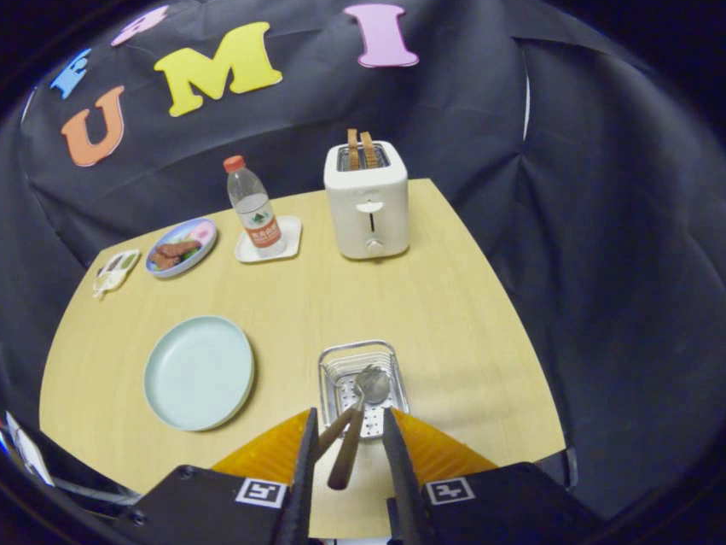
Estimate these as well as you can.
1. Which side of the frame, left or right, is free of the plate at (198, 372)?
right
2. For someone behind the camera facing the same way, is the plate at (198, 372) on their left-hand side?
yes
